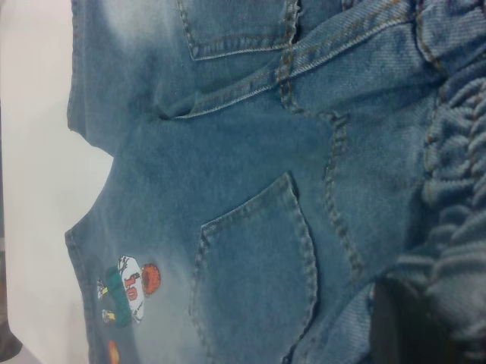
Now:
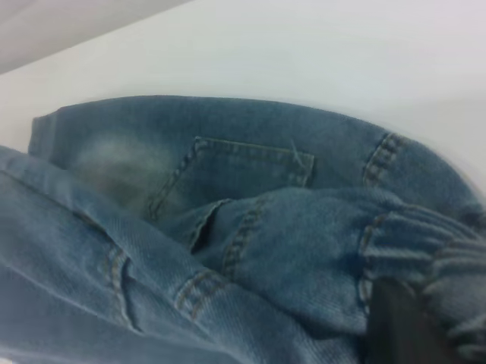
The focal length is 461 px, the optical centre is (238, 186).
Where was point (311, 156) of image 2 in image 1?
out of view
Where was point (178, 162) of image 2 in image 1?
out of view
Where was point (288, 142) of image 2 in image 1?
out of view
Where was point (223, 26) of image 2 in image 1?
out of view
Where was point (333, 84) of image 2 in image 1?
out of view
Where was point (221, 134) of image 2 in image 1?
out of view
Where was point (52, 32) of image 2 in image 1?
out of view
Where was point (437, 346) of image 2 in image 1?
on the gripper
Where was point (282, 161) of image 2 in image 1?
out of view
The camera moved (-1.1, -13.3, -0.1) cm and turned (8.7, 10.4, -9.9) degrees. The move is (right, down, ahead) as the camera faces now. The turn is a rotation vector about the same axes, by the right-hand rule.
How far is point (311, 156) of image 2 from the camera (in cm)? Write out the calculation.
Match in image 1: out of view, so can't triangulate
Depth ≈ 28.3 cm
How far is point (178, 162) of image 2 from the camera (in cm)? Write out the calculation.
Match in image 1: out of view, so can't triangulate
Depth ≈ 34.9 cm
